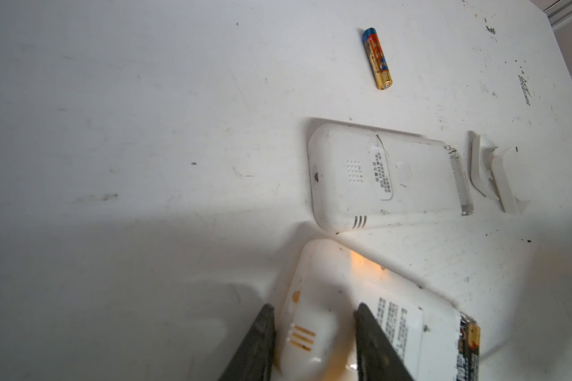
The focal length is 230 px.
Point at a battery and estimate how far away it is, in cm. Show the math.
Location: (369, 37)
Edges: (366, 29), (386, 88)
Size in pixels = √((386 - 366)² + (88 - 29)²) = 62 px
Actual size ≈ 4.3 cm
Distance = focal length · actual size / size in pixels = 230 · 4.3 / 62 = 16.0 cm
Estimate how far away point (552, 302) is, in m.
0.216
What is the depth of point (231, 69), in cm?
11.5
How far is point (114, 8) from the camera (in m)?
0.096
